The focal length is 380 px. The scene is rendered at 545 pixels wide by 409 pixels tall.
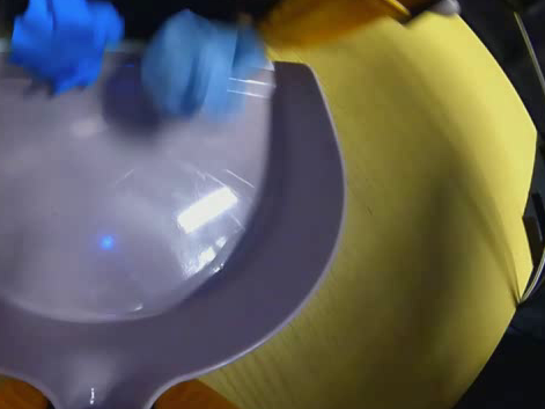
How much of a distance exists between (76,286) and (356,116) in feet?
0.653

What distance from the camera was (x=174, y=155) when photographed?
6.52 inches

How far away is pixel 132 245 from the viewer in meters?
0.148

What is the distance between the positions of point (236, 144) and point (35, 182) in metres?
0.099

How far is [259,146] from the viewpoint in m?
0.190

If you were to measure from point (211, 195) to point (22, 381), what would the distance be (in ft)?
0.396

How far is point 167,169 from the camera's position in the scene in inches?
6.41

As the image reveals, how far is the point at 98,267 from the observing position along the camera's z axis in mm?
139

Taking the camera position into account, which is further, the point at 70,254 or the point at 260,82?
the point at 260,82

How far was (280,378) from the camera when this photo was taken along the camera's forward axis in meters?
0.190

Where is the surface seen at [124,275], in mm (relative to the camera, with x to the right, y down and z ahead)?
(-61, 34, 144)

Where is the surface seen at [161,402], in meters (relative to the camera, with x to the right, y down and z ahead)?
(-0.028, 0.070, 0.097)

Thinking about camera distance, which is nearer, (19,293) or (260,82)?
(19,293)

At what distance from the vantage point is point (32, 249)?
0.127 meters

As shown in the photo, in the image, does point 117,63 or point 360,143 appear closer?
point 117,63

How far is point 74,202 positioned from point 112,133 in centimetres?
4.0

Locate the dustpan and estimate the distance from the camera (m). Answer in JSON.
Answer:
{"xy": [97, 202], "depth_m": 0.145}

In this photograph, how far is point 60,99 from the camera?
0.142 m
